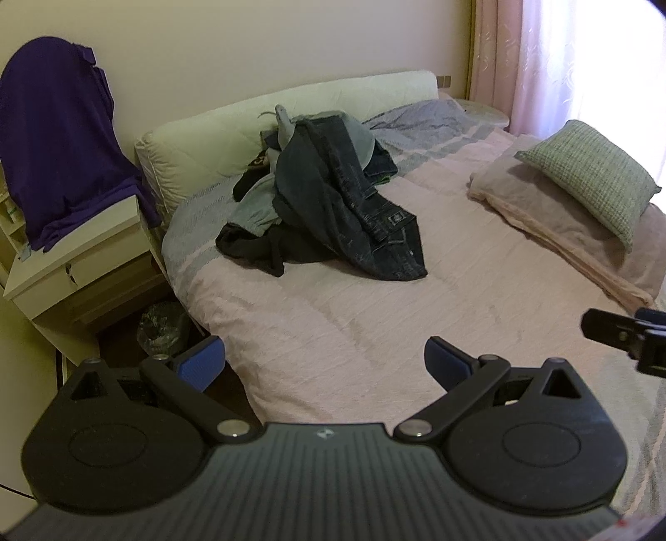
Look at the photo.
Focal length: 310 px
- farther item, the bag at (160, 328) vs the pink cover at (374, 325): the bag
- farther item, the cream headboard cushion at (250, 137) vs the folded pink blanket at (561, 233): the cream headboard cushion
- farther item, the bedside cabinet at (78, 266) vs the surface at (252, 86): the surface at (252, 86)
- farther item, the surface at (486, 42) vs the surface at (424, 255): the surface at (486, 42)
- farther item, the surface at (338, 410) vs the grey-blue garment at (250, 207): the grey-blue garment at (250, 207)
- farther item, the surface at (416, 185) vs the surface at (445, 44): the surface at (445, 44)
